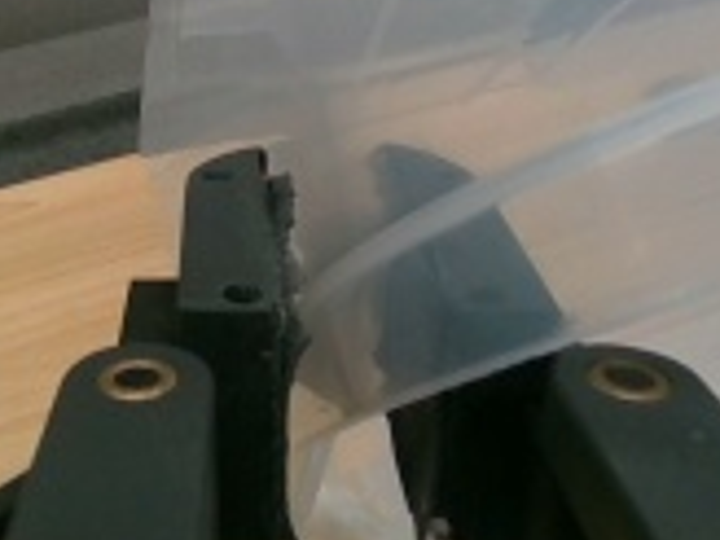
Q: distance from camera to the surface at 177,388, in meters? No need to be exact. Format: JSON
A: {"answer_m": 0.07}
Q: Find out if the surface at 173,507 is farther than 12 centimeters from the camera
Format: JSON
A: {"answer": false}
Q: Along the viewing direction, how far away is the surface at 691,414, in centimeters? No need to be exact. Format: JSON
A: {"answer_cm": 7}
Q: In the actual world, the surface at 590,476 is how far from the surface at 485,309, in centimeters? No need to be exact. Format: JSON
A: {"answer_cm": 2}
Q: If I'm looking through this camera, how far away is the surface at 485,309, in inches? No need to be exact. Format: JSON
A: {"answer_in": 3}
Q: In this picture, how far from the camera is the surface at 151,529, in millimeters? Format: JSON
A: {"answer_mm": 58}
